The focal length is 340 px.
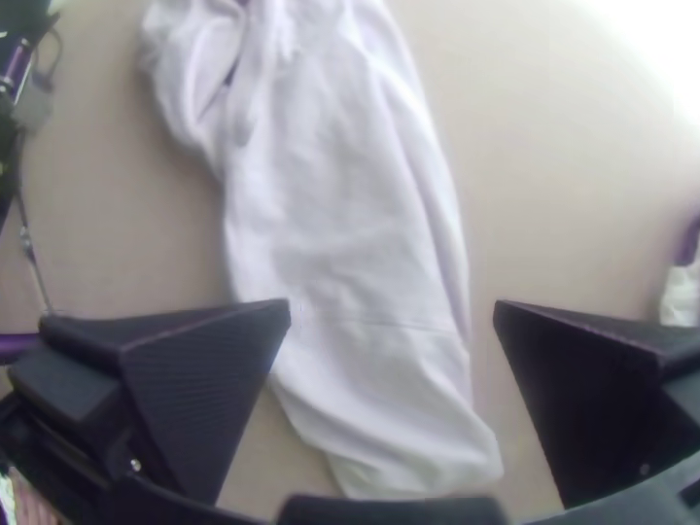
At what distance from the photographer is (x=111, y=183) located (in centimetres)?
26.0

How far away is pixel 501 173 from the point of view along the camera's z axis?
0.732 feet

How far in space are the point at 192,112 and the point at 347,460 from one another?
267 mm

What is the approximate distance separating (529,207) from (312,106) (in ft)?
0.570

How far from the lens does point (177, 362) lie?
0.058 meters

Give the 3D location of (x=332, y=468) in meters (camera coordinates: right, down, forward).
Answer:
(-0.019, 0.158, 0.222)

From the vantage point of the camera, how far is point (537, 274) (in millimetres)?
216

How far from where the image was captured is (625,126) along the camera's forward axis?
21.1 centimetres

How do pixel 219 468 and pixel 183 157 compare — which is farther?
pixel 183 157

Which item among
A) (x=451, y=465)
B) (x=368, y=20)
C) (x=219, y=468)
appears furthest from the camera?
(x=368, y=20)

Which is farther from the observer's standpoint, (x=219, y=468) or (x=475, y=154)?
(x=475, y=154)

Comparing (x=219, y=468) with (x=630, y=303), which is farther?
(x=630, y=303)

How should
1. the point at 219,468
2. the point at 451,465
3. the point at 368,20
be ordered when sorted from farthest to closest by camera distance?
the point at 368,20, the point at 451,465, the point at 219,468

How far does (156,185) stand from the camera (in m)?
0.253

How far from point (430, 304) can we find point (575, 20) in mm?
333

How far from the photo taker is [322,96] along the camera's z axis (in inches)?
8.28

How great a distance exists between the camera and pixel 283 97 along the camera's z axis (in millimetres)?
211

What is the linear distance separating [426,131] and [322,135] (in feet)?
0.244

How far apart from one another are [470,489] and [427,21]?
0.403 meters

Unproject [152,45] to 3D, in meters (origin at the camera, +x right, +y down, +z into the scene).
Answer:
(-0.184, -0.180, 0.209)

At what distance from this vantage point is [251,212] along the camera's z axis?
21.3 centimetres

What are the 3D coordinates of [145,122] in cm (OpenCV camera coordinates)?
(-20.5, -12.7, 26.0)

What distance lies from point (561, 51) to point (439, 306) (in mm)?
268
